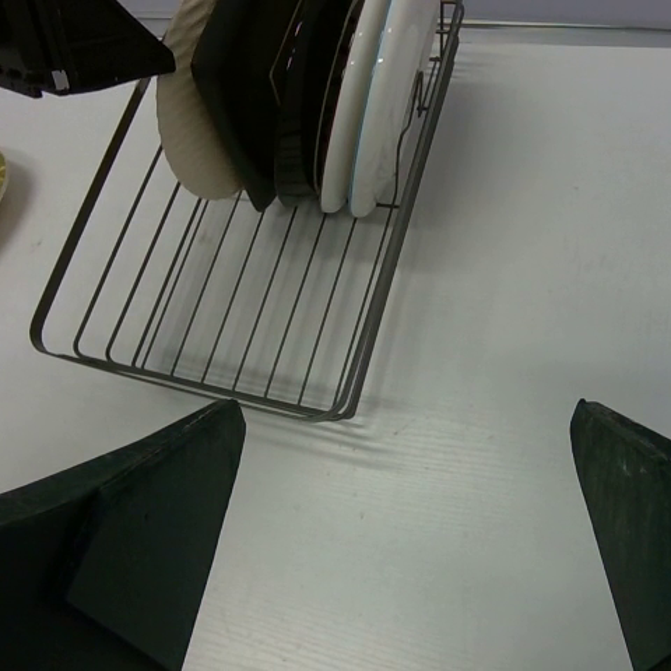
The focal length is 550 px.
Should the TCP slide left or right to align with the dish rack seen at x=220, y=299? left
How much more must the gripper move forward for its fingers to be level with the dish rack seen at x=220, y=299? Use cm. about 27.3 centimetres
